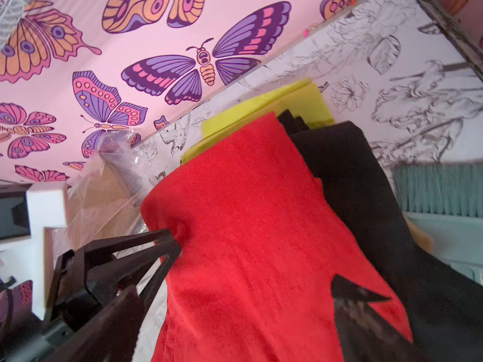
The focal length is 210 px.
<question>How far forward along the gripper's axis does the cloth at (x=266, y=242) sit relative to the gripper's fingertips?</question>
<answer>4 inches.</answer>
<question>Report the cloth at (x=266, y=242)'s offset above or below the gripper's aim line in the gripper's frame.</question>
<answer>Down 2 inches.</answer>
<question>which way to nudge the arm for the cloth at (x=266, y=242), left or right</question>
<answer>Right.</answer>
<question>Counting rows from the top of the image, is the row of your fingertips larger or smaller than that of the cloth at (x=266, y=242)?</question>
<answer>Larger.</answer>
